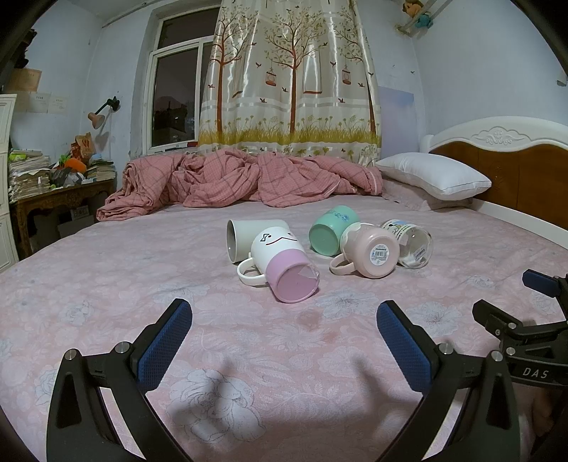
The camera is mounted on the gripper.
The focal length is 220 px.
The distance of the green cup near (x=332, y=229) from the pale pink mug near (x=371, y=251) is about ten centimetres.
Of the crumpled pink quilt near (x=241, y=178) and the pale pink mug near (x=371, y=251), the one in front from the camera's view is the pale pink mug.
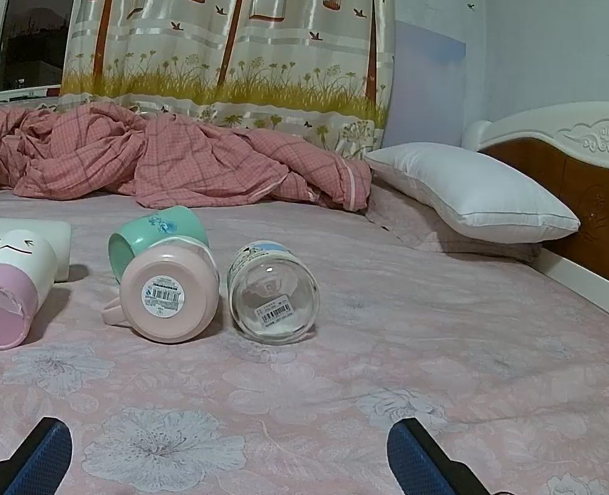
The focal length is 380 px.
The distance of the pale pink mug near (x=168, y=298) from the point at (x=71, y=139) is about ninety-one centimetres.
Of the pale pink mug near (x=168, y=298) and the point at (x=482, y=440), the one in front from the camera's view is the point at (x=482, y=440).
